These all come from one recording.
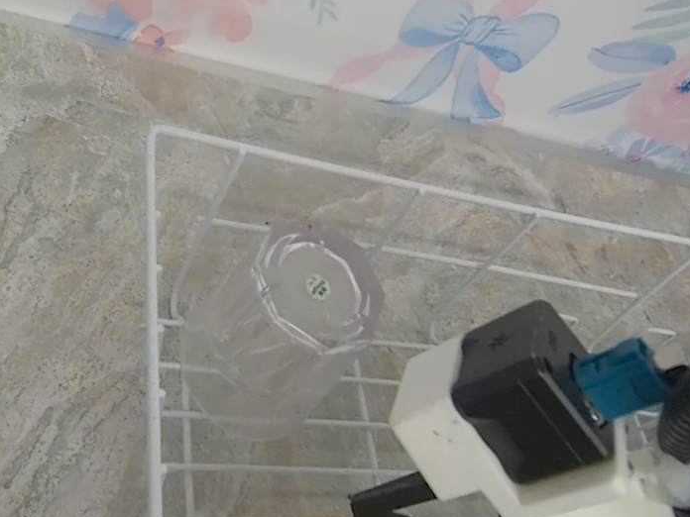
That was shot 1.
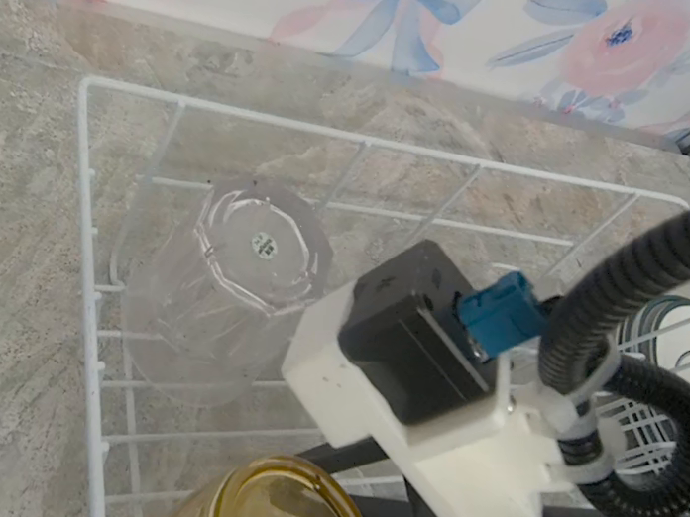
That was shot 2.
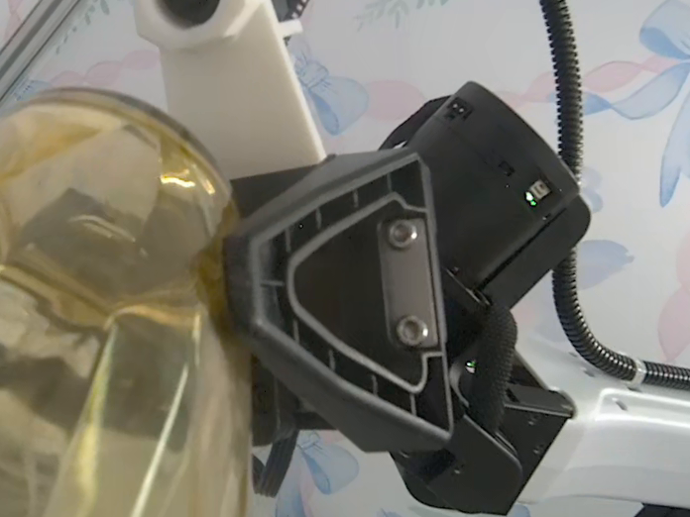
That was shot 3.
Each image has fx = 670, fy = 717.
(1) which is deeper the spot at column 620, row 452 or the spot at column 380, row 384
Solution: spot at column 620, row 452
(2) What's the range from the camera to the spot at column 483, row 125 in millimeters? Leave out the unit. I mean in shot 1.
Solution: 698
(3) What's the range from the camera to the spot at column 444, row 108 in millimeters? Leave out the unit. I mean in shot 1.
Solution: 668
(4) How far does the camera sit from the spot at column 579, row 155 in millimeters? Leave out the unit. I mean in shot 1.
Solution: 731
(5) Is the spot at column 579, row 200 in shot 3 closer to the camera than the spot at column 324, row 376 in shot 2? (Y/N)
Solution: N
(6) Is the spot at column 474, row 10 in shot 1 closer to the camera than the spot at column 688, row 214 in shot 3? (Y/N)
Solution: Y
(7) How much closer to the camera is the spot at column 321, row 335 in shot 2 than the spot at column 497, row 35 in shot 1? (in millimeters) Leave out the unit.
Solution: 435
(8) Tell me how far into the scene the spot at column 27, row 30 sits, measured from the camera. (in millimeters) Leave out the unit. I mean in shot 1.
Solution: 436
